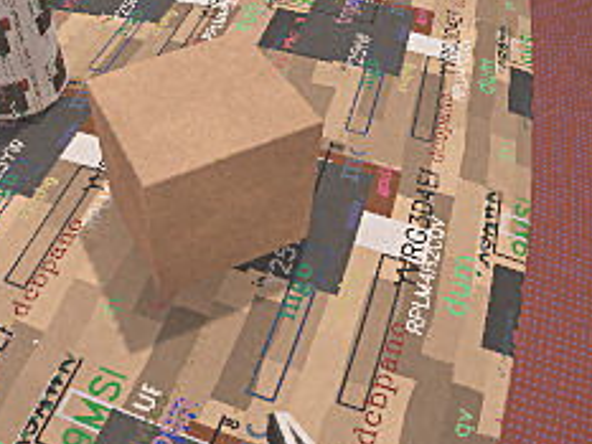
The nearer to the camera, of the can @ (3,31) and the surface at (542,11), is the can @ (3,31).
The surface at (542,11) and the can @ (3,31) sit about 7.5 ft from each other.
Measured point to point, the surface at (583,437) and the box @ (207,158) are 4.2 ft apart.
The depth of the box @ (207,158) is 0.9 ft.
From the camera's viewpoint, the farther of the surface at (26,64) and the surface at (542,364) is the surface at (542,364).
The surface at (26,64) and the surface at (41,244) are 0.4 ft apart.
Going straight from the surface at (547,280) to the surface at (542,364) covers 0.7 ft.
Looking at the surface at (583,437) and the surface at (547,280), the camera sits closer to the surface at (583,437).
